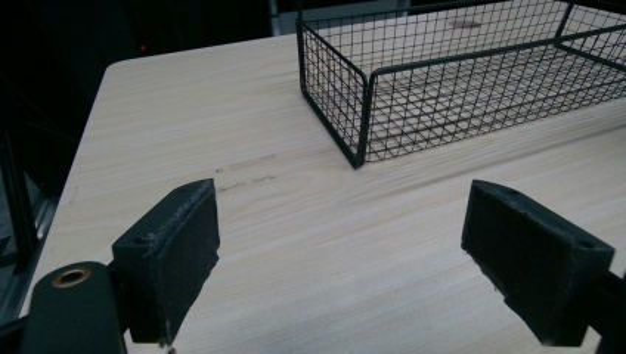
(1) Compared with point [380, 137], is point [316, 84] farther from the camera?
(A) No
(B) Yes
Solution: (B) Yes
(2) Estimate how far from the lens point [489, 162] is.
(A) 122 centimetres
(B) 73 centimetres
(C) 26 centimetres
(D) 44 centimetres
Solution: (C) 26 centimetres
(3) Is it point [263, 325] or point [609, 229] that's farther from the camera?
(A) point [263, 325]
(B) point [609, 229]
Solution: (B) point [609, 229]
